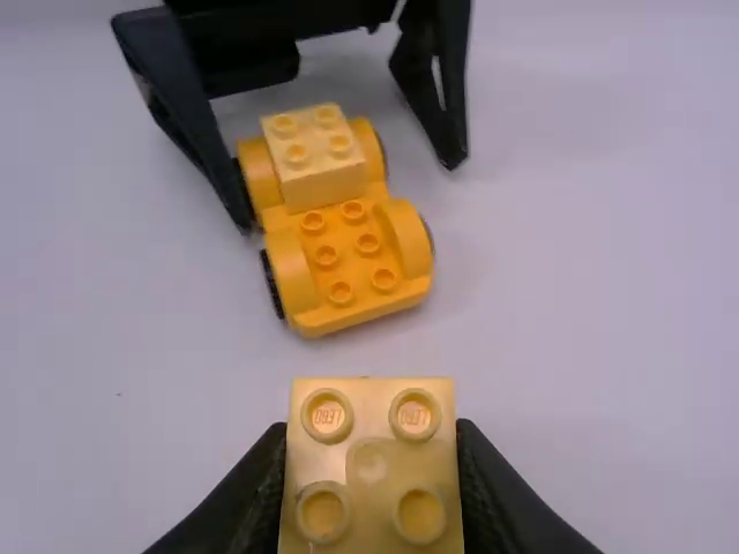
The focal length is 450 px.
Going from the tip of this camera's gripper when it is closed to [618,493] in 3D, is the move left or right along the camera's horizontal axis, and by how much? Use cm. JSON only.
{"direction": "right", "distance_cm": 8.0}

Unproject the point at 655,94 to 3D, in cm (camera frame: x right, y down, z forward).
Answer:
(16.0, -10.6, 25.2)

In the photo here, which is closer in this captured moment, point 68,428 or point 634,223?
point 68,428

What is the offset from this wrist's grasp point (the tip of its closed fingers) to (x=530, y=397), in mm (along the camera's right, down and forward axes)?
(56, 6, 66)

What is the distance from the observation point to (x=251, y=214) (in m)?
0.178

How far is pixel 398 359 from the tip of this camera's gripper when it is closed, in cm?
7.3

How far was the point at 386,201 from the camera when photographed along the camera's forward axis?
0.542ft

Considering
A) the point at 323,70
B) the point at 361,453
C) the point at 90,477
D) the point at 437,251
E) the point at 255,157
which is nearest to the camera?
the point at 361,453

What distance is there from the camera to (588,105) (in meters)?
0.244

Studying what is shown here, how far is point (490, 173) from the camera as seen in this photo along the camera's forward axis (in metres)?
0.215

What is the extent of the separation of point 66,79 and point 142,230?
118 millimetres

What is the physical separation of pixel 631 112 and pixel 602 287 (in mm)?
119

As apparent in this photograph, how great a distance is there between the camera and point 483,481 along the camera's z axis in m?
0.068

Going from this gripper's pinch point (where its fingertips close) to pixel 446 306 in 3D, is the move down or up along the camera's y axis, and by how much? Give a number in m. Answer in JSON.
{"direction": "up", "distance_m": 0.025}

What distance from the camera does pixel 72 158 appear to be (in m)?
0.211

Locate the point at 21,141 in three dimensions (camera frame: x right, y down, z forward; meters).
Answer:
(-0.168, -0.068, 0.215)

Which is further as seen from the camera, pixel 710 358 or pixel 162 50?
pixel 710 358

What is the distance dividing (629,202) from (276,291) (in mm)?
168

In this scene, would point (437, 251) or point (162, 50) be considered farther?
point (437, 251)

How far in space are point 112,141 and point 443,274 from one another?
17.1 cm

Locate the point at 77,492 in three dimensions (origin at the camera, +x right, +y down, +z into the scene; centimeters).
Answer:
(-9.2, 6.6, 14.1)

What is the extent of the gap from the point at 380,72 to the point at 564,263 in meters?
0.146

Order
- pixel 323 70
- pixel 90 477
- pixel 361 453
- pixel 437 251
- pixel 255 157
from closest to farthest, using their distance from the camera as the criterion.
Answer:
1. pixel 361 453
2. pixel 90 477
3. pixel 255 157
4. pixel 437 251
5. pixel 323 70

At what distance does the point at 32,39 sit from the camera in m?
0.255

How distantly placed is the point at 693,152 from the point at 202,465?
26.6cm

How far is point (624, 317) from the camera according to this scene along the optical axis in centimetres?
17.9

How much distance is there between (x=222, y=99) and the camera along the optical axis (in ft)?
0.770
